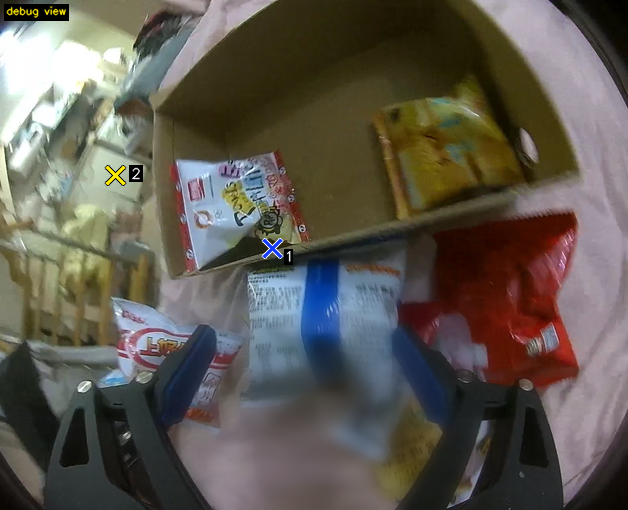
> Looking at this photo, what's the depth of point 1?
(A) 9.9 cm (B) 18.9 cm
B
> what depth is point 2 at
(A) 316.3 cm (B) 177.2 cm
B
